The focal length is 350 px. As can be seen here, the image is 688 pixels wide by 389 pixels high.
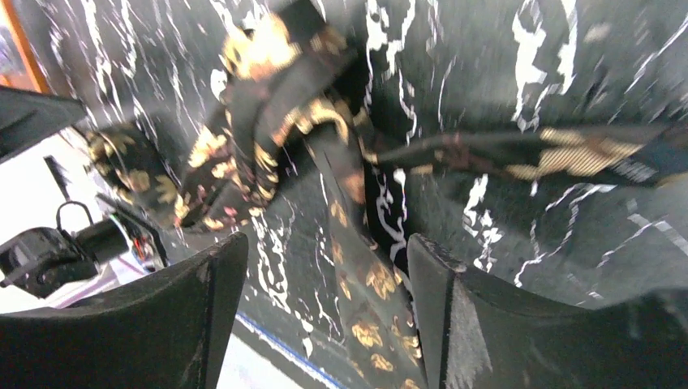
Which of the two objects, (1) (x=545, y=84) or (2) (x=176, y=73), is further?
(2) (x=176, y=73)

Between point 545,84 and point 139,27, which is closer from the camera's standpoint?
point 545,84

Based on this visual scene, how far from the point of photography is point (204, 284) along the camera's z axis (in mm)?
98

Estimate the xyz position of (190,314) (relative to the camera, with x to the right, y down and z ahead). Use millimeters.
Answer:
(-39, 30, 89)

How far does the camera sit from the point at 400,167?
177mm

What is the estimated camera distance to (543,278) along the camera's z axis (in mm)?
159

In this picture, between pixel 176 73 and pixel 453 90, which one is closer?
pixel 453 90

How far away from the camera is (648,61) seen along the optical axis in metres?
0.107

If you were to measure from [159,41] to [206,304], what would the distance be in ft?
0.816

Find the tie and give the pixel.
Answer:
(357, 284)

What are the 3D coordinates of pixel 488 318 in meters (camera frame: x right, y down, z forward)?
(0.027, 0.023, 0.067)

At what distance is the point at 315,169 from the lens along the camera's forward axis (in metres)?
0.222

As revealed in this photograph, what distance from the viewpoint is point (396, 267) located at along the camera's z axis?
0.683 ft

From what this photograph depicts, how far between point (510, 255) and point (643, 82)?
0.280ft

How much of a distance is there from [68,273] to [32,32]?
30.7cm

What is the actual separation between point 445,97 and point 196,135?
222mm

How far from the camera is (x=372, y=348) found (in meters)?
0.261

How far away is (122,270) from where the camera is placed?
731 mm
